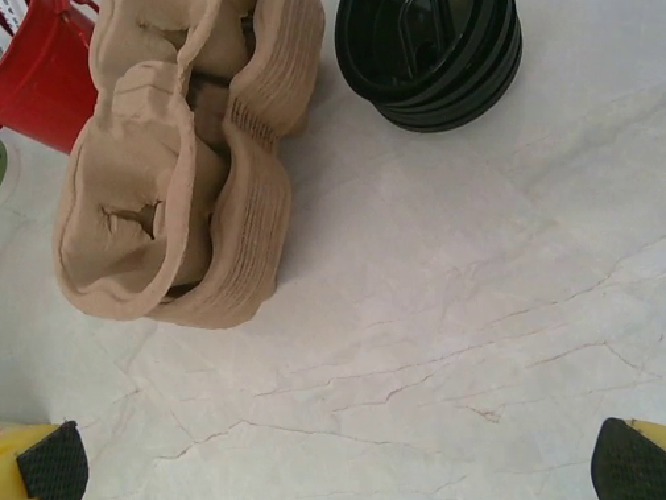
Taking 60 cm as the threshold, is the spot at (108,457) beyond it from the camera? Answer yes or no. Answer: no
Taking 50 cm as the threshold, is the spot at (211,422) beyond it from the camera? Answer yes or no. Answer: no
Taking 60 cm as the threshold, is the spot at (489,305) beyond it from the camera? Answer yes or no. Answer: no
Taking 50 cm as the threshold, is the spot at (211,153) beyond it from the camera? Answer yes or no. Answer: no
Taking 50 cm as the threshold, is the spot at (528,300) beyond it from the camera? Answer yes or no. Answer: no
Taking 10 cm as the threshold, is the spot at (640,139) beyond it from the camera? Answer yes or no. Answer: yes
